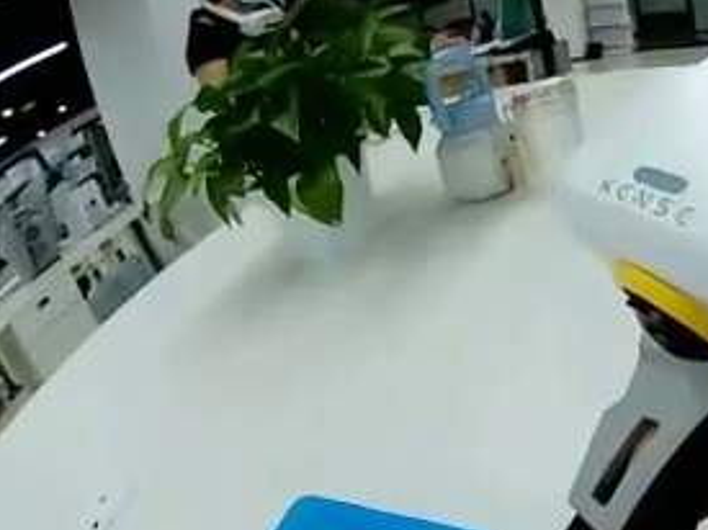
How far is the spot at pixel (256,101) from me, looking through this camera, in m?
0.596 metres
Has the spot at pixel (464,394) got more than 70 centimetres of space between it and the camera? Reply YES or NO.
NO
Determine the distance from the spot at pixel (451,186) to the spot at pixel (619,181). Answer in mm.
661 millimetres
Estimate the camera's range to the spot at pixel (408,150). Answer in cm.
112.1 centimetres
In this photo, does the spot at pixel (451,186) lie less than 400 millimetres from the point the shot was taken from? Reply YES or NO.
NO
